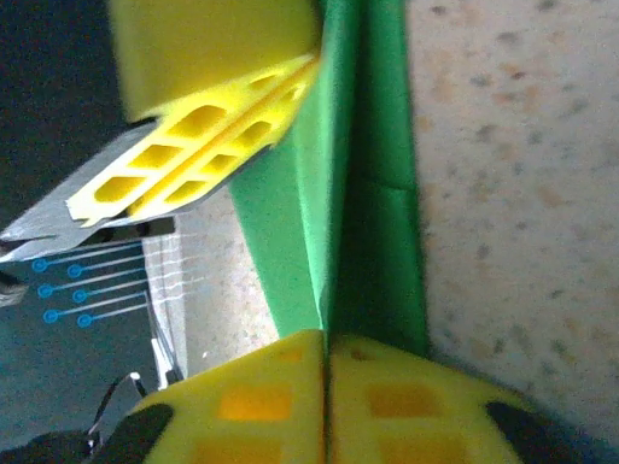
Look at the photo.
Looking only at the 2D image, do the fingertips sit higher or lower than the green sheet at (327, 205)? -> Lower
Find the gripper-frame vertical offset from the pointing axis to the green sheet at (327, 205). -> Up: 2.7 cm
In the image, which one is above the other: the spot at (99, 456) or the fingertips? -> The fingertips
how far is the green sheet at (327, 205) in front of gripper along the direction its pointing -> About 1.3 cm
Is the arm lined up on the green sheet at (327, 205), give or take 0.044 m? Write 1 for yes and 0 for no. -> 1
